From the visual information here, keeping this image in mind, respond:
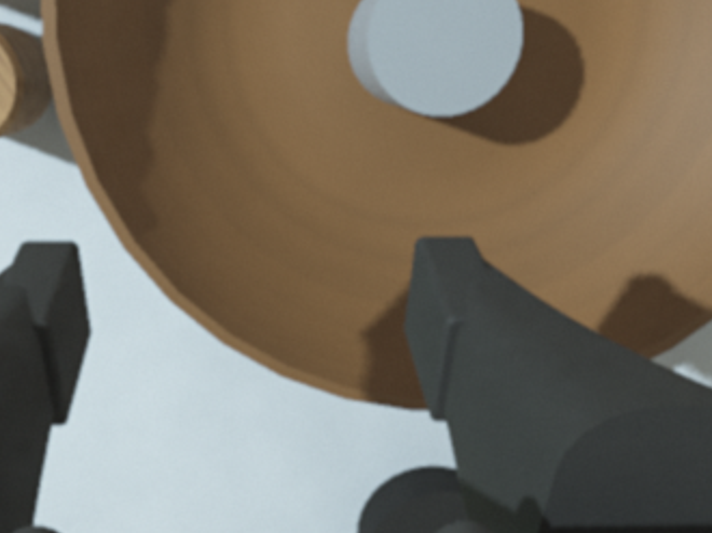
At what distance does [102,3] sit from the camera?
0.513 feet

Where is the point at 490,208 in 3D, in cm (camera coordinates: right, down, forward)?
(3.5, -1.6, 20.6)

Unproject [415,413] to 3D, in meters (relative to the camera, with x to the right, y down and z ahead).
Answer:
(0.016, 0.043, 0.225)

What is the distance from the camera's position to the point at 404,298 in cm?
19.8

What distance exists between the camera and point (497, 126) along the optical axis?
0.661 ft

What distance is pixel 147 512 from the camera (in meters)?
0.220

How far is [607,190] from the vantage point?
8.04 inches

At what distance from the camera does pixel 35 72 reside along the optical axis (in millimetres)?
164

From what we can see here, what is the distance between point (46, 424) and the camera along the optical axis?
91mm

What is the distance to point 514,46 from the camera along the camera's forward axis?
16.8cm

